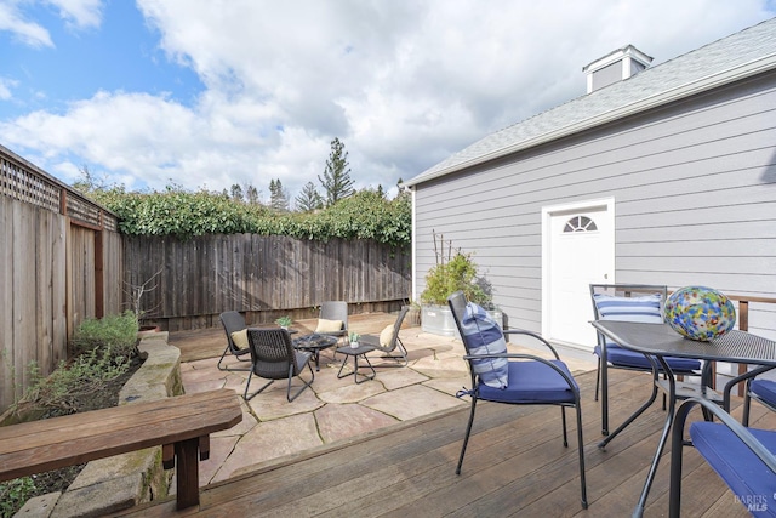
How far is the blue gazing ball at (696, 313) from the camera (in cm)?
153.2
